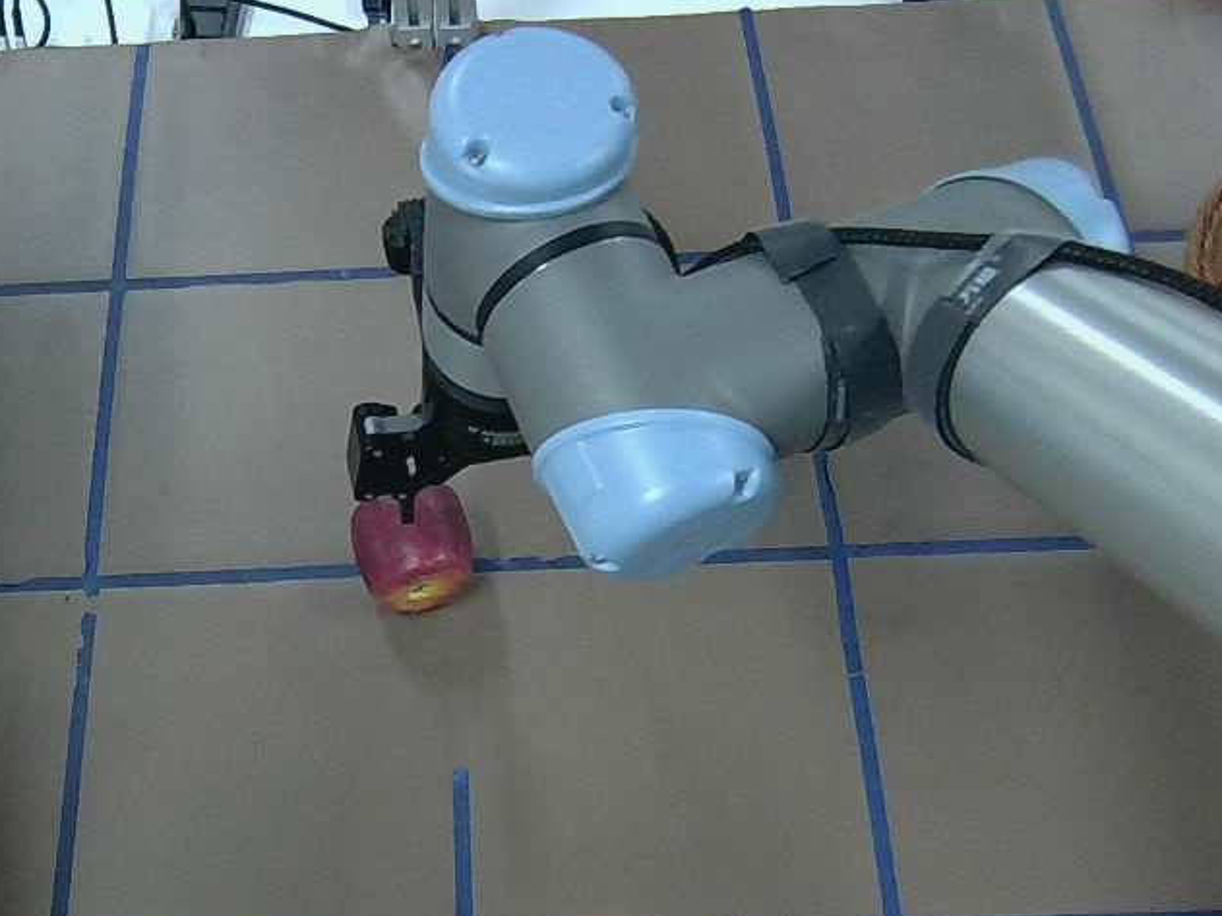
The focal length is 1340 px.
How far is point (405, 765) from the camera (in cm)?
83.1
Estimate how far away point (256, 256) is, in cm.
99.5
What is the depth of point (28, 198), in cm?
103.6
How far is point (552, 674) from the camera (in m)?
0.848
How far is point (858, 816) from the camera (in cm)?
80.3
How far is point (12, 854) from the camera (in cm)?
82.3
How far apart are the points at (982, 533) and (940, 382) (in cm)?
46.2
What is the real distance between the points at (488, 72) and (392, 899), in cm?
48.9
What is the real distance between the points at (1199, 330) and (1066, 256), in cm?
5.6
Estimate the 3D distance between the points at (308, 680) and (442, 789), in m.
0.112
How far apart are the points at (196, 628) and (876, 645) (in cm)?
43.3
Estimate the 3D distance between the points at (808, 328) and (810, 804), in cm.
42.0
